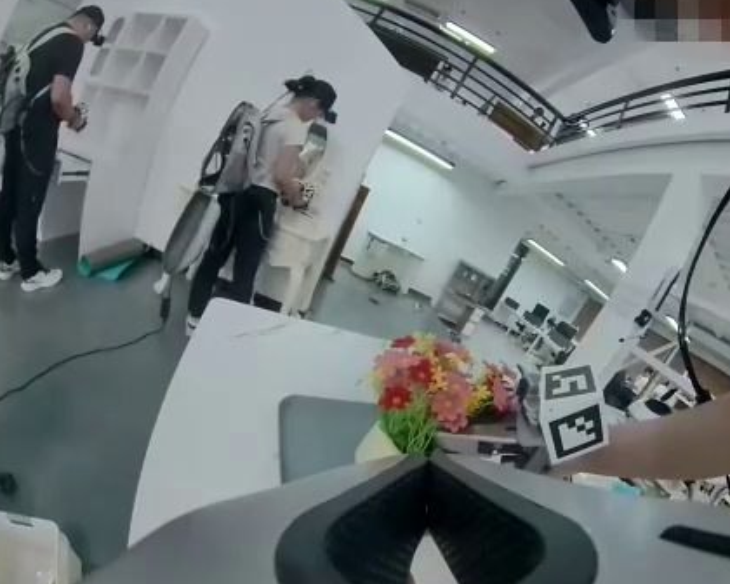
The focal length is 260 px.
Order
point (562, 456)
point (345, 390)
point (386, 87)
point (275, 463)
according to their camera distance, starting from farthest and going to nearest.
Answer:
point (386, 87)
point (345, 390)
point (275, 463)
point (562, 456)

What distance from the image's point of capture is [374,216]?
178.38 inches

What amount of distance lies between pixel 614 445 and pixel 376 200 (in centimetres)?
462.3

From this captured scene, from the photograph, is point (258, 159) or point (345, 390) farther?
point (258, 159)

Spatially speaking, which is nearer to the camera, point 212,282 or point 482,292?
point 212,282

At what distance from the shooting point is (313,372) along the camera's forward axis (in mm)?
496

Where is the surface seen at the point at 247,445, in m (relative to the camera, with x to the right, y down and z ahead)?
(-0.160, 0.192, 0.303)

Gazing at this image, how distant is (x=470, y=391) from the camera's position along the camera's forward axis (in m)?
0.216

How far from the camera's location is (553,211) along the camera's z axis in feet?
10.852

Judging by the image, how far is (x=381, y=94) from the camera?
5.753 feet

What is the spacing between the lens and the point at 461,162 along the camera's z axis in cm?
413.8

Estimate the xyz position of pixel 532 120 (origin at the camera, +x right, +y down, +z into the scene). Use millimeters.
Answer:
(2203, -2523, 2931)

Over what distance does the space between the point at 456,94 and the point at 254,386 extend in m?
4.042

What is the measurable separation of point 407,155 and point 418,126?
85.3cm

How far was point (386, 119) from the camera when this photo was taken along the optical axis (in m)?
1.810

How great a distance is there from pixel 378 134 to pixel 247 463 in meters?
2.088

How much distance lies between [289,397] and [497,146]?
12.541 feet

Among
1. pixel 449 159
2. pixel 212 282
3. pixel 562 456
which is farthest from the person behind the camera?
pixel 449 159

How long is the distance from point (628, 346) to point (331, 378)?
5.681ft

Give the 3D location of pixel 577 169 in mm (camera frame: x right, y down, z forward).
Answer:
(2058, -1334, 2019)

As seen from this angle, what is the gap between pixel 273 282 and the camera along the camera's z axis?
7.045 feet

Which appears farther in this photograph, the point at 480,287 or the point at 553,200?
the point at 480,287

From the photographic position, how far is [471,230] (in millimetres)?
4421
